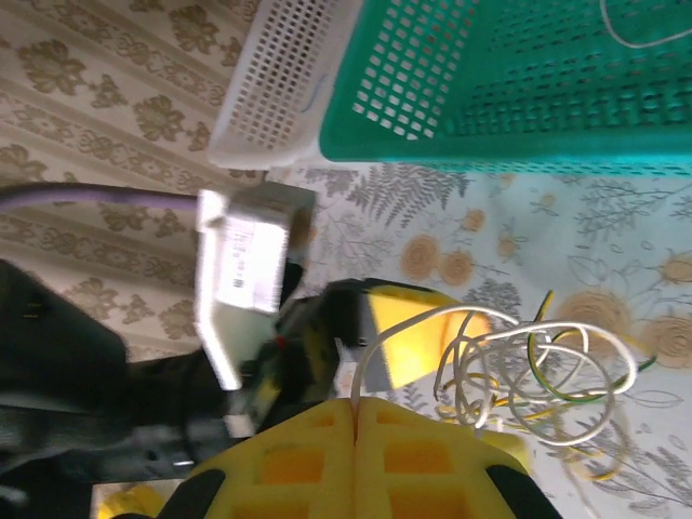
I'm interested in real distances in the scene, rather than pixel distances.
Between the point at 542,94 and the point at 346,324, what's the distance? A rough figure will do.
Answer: Around 23 centimetres, point to point.
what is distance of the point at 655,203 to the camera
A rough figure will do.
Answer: The point at 655,203 sits about 24 centimetres away.
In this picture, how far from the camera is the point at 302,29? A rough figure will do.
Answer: The depth is 58 centimetres.
